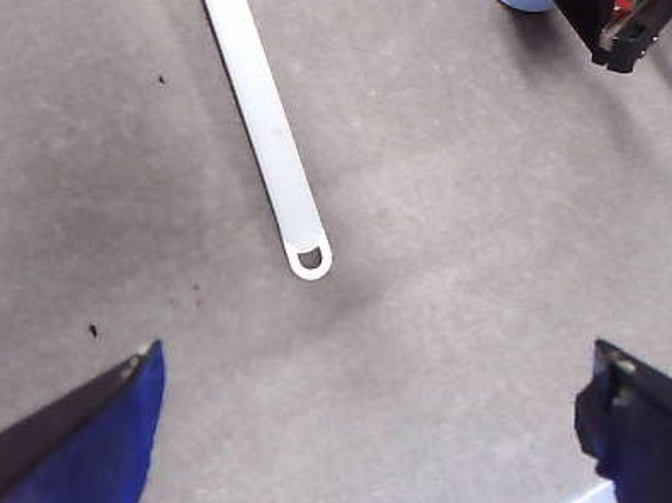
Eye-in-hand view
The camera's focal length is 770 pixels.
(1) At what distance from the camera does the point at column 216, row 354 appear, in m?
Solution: Close to 0.33 meters.
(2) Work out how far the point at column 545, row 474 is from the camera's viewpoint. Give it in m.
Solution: Looks like 0.34 meters.
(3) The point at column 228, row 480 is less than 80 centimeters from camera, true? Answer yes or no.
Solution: yes
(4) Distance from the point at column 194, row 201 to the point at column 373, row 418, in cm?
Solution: That's roughly 13 centimeters.
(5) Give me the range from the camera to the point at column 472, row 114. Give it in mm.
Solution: Looks like 396 millimeters.
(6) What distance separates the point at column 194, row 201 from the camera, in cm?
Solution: Roughly 35 centimeters from the viewpoint.
